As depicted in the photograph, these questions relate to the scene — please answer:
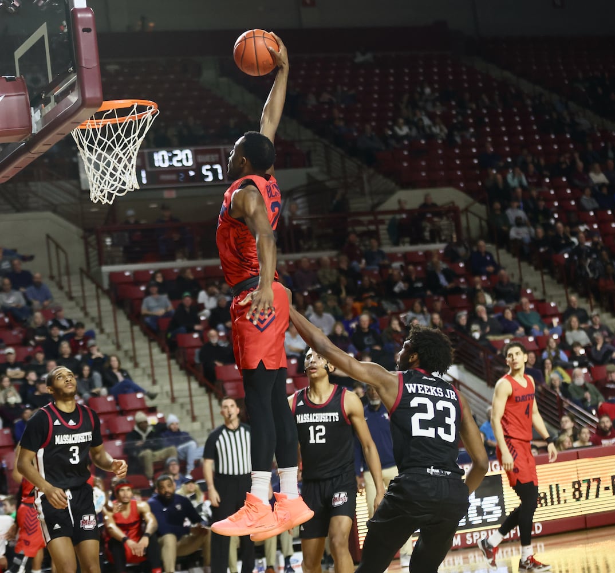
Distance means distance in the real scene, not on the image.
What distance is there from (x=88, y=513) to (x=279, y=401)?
101 inches

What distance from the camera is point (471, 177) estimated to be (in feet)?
70.7

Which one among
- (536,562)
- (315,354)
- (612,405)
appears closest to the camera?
(315,354)

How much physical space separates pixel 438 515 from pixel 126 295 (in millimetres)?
11547

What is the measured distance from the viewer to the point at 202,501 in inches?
403

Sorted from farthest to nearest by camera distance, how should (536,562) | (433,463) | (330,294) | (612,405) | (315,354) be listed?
(330,294), (612,405), (536,562), (315,354), (433,463)

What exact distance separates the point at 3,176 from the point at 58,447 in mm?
2003

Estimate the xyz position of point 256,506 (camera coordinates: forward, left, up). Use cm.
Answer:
(485, 26, -113)

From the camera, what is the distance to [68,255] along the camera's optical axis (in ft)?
59.9

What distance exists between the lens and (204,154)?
61.1 feet

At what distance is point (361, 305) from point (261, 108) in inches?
334

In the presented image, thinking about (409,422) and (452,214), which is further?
(452,214)

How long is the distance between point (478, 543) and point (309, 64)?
58.3ft

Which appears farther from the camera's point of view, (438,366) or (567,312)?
(567,312)

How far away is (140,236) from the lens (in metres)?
18.0

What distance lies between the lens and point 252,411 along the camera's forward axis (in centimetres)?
484

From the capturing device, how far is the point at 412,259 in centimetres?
1841

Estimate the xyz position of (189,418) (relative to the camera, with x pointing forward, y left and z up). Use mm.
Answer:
(13883, 1735, -1947)

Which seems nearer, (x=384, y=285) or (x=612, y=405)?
(x=612, y=405)

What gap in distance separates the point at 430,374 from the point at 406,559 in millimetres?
4990

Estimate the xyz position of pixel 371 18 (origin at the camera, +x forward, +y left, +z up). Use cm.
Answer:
(2659, -182, 756)

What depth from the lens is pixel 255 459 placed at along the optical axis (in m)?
4.83

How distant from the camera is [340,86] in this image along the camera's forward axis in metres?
24.2
